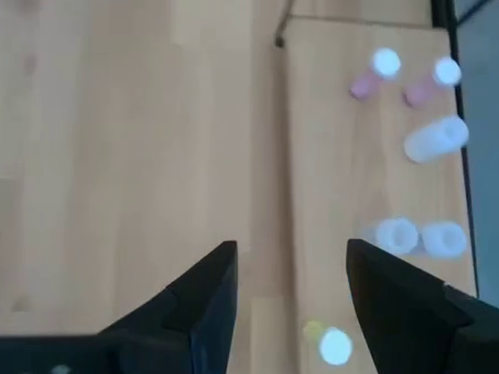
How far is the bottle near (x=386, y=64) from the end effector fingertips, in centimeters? The bottle near (x=386, y=64) is 28.0 centimeters away.
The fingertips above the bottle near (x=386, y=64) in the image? No.
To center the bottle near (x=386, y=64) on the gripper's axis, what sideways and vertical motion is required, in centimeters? Go 10.9 centimeters right and 5.4 centimeters up.
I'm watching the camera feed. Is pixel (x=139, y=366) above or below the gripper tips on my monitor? In the picture, pixel (x=139, y=366) is below the gripper tips.
